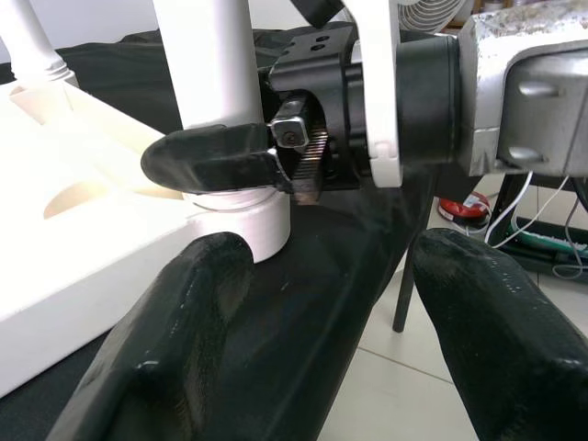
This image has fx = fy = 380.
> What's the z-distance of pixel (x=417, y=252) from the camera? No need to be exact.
4 in
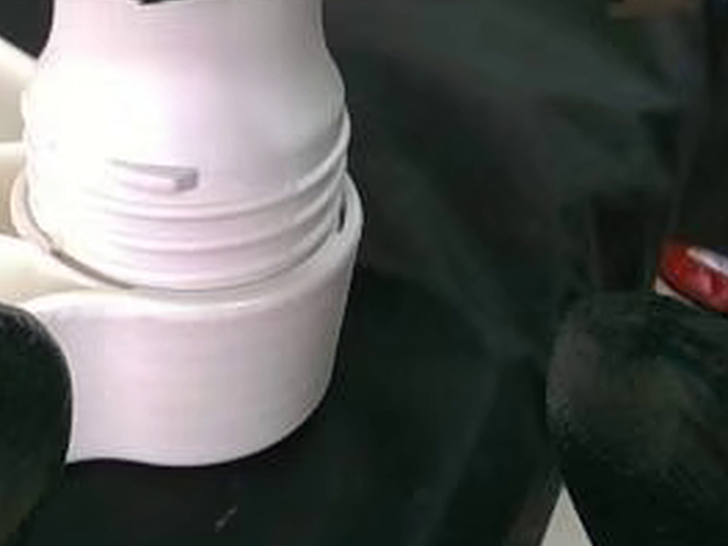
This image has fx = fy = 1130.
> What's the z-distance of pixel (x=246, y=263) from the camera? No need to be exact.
6 in
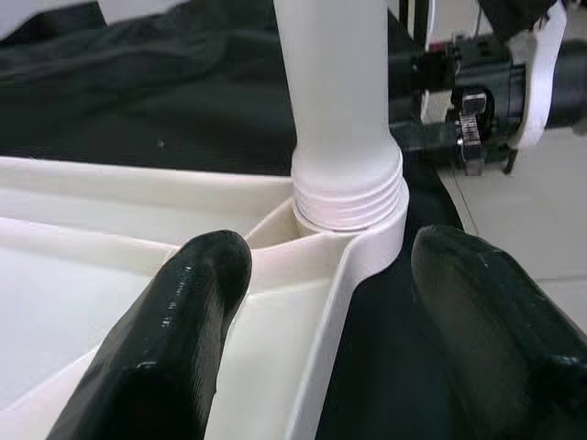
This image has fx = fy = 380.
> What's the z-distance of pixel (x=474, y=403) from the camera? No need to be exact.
3 in
